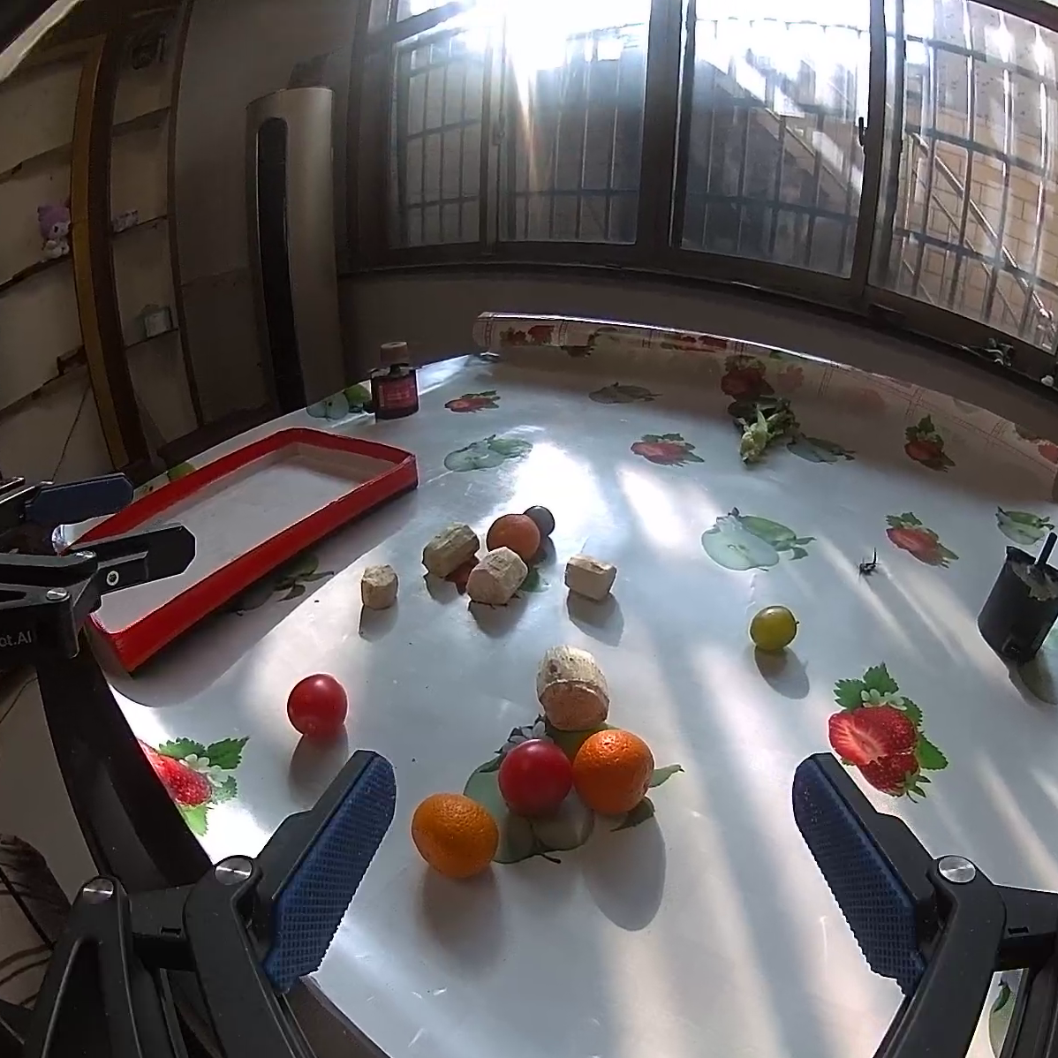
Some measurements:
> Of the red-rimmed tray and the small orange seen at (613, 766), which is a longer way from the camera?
The red-rimmed tray.
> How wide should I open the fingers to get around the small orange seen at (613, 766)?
3.3 centimetres.
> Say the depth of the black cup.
28.9 centimetres.
